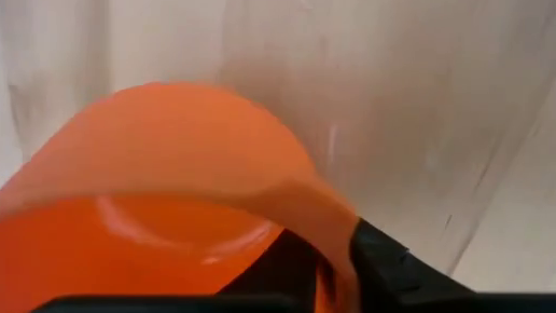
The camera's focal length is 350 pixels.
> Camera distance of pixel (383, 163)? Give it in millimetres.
106 mm
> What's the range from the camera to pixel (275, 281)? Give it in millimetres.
62 mm
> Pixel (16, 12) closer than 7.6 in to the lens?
yep
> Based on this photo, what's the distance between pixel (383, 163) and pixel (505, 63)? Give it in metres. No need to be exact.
0.04 m
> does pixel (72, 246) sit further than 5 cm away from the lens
yep
